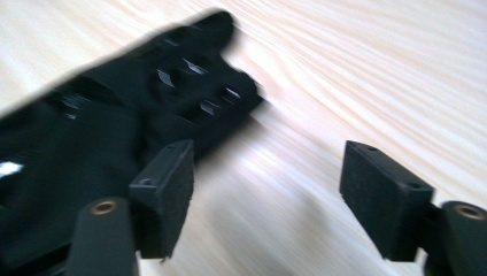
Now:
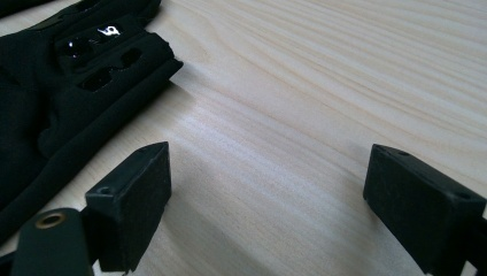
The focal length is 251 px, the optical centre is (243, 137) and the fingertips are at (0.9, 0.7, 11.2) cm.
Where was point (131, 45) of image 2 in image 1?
[223, 80]
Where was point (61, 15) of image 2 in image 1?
[158, 45]
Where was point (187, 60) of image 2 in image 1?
[264, 95]
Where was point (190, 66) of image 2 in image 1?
[267, 101]
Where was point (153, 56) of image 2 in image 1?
[241, 93]
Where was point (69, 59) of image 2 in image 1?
[166, 87]
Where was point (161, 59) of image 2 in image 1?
[246, 95]
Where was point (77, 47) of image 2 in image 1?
[173, 77]
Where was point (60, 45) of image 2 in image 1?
[159, 74]
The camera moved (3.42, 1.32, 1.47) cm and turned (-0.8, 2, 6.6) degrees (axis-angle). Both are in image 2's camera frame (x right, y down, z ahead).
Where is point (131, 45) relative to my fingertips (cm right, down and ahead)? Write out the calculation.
In image 1: (223, 80)
Lens distortion: small
Corrected for the turn = (223, 80) rotated by (0.8, -2, -6.6) degrees = (207, 79)
Disparity in x = 207 - 131 = 76 px
Pixels from centre = 207 - 243 = -36 px
Depth = (focal length · move right - pixels from centre · move ahead) / disparity = (251 · 3.42 - (-36) · 1.47) / 76 = (858.42 - (-52.92)) / 76 = 911.34 / 76 = 12.0 cm
Right of the camera = (x - centre x) · depth / focal length = (131 - 243) · 12.0 / 251 = -5.4 cm
Down from the camera = (y - centre y) · depth / focal length = (45 - 137) · 12.0 / 251 = -4.4 cm
Offset = (right, down, depth) - fingertips = (-5.4, -4.4, 12.0) - (0.9, 0.7, 11.2) = (-6.3, -5.1, 0.8) cm
Between the fingers? no
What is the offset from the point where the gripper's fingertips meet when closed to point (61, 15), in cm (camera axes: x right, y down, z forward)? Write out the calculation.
In image 1: (158, 45)
Lens distortion: small
Corrected for the turn = (158, 45) rotated by (0.8, -2, -6.6) degrees = (137, 51)
Disparity in x = 137 - 61 = 76 px
Pixels from centre = 137 - 243 = -106 px
Depth = (focal length · move right - pixels from centre · move ahead) / disparity = (251 · 3.42 - (-106) · 1.47) / 76 = (858.42 - (-155.82)) / 76 = 1014.24 / 76 = 13.3 cm
Right of the camera ≈ -9.8 cm
Down from the camera ≈ -6.6 cm
Offset = (right, down, depth) - fingertips = (-9.8, -6.6, 13.3) - (0.9, 0.7, 11.2) = (-10.7, -7.3, 2.1) cm
Between the fingers? no
